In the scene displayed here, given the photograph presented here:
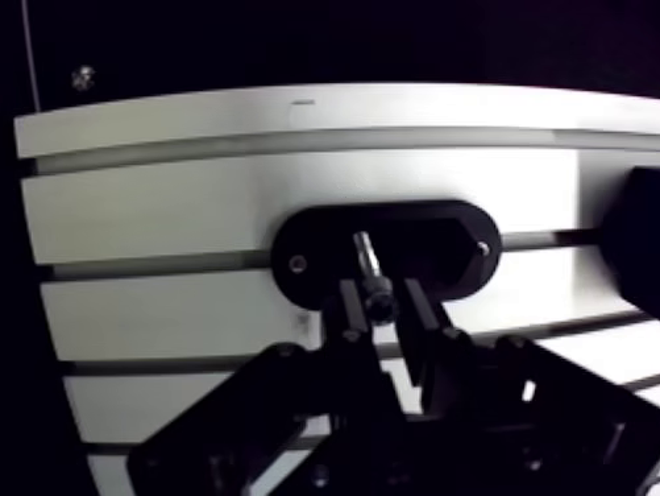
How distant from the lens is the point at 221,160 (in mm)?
208

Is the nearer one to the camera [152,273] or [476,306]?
[152,273]

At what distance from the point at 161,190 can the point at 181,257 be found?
33 millimetres

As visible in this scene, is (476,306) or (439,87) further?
(476,306)

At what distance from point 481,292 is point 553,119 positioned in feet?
0.30

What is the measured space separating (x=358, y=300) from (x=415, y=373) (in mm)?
30

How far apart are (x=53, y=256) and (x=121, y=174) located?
5.2 centimetres

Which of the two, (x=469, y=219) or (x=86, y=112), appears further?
(x=469, y=219)

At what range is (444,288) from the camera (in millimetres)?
223

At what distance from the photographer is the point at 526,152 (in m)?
0.23

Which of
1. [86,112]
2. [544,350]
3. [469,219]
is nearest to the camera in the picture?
[544,350]

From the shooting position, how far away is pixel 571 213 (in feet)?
0.77

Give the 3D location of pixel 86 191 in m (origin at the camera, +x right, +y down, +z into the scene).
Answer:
(-0.107, -0.025, 0.203)

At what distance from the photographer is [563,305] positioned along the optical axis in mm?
248

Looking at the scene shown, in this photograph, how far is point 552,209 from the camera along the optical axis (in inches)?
9.19

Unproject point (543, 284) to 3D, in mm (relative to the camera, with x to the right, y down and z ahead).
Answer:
(110, 18, 243)

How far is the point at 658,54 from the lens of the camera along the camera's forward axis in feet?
0.73

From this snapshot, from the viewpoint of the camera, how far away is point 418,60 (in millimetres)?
210

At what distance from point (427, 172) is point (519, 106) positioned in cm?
5.6

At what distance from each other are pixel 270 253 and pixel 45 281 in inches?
4.35

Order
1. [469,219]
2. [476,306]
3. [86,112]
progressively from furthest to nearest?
[476,306]
[469,219]
[86,112]

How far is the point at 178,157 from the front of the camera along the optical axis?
0.21 meters

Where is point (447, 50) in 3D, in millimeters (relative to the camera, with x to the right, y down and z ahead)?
(54, -88, 211)
